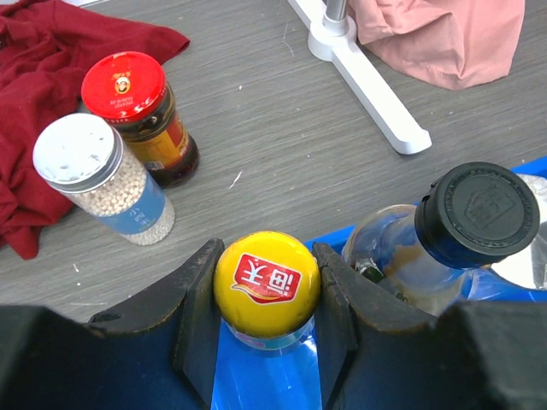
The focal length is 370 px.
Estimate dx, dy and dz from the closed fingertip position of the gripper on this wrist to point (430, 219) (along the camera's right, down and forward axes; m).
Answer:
(0.053, -0.014, -0.032)

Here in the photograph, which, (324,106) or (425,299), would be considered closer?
(425,299)

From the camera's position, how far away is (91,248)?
379mm

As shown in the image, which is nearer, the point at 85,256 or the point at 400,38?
the point at 85,256

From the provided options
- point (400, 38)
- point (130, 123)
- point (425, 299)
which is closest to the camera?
point (425, 299)

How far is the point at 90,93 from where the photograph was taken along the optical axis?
0.284 m

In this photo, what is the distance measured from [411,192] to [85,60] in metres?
0.417

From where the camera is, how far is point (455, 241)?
0.109 metres

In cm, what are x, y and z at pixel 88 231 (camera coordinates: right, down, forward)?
(-19.5, 2.7, 38.7)

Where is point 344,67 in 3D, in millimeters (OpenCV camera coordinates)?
(84, -160, 431)

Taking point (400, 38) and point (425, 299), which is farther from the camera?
point (400, 38)

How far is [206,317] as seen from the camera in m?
0.103

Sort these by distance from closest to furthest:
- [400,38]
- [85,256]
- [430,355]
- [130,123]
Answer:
[430,355], [130,123], [85,256], [400,38]

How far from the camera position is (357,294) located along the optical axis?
9.0 centimetres

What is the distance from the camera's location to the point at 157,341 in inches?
2.42

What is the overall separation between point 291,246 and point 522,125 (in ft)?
1.357

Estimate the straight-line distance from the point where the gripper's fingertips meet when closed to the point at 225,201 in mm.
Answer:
249

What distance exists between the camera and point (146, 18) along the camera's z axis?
49.6cm

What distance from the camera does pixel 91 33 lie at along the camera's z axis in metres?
0.446

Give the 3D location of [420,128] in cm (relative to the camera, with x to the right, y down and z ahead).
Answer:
(15.6, -8.1, 39.2)

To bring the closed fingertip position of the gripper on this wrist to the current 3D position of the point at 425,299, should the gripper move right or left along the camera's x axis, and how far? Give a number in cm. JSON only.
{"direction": "right", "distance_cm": 7.2}

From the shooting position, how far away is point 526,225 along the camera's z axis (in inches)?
4.37

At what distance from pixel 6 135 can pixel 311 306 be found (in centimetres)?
38.8

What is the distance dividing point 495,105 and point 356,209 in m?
0.210

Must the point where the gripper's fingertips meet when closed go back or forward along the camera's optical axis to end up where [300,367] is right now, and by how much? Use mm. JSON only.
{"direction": "forward", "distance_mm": 177}

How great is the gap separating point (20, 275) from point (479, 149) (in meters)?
0.501

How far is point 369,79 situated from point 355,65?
0.079ft
